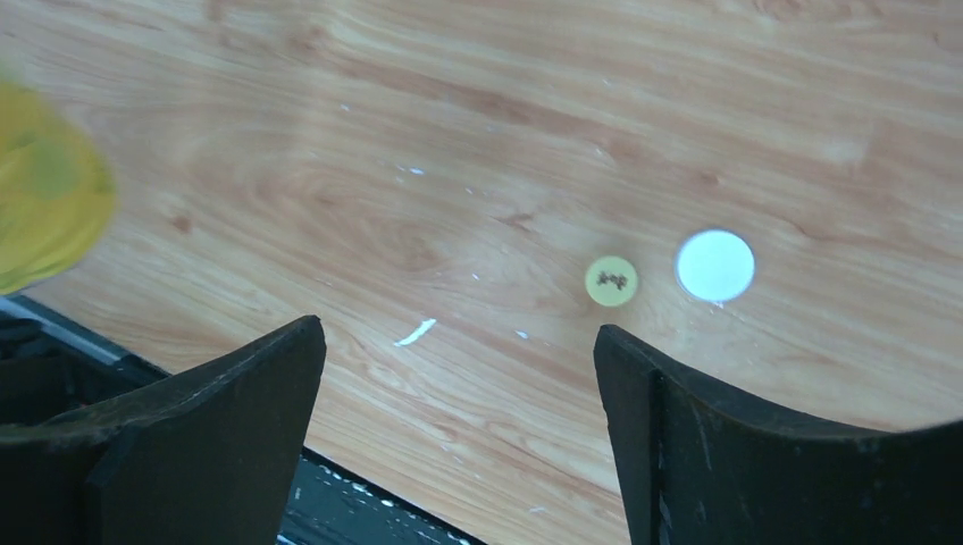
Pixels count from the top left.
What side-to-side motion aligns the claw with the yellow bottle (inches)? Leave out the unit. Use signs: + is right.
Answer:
-5.4
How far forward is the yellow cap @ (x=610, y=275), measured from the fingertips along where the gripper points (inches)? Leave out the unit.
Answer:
3.9
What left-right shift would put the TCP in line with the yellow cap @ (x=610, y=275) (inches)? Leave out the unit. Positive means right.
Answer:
3.3
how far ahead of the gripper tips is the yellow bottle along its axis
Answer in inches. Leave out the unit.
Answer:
1.7
